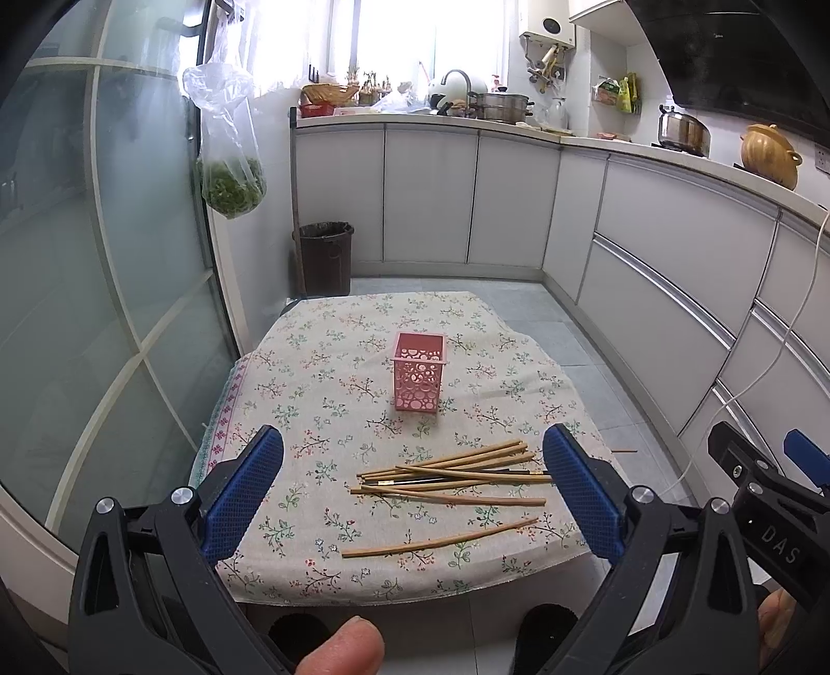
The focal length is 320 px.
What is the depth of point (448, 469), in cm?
42.0
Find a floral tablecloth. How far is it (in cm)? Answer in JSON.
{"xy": [322, 374], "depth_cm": 58.0}
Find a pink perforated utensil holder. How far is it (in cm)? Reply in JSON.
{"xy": [419, 373], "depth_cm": 47.2}
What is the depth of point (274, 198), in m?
1.06
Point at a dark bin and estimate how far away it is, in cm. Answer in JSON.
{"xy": [326, 256], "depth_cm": 123.9}
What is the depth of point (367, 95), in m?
1.51
